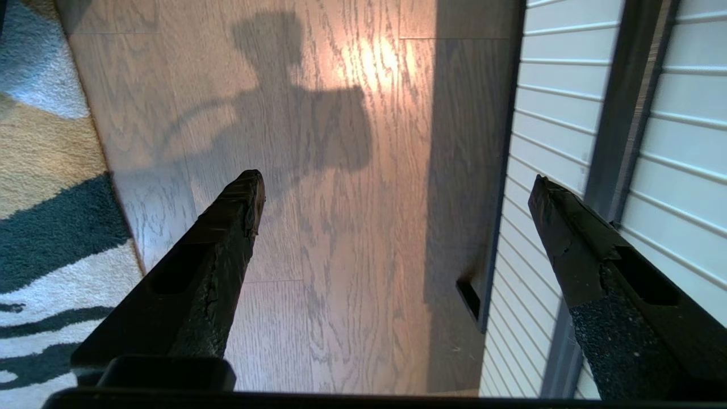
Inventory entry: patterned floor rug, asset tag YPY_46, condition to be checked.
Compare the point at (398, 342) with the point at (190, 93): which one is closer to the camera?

Going with the point at (190, 93).

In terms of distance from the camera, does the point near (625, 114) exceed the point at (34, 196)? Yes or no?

no

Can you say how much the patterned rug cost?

I can't tell the rug's price from a photo.

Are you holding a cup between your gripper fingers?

No, nothing is held.

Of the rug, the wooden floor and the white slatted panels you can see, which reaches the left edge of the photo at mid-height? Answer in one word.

Rug

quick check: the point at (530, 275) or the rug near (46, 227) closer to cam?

It's the point at (530, 275).

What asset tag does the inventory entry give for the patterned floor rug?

YPY_46

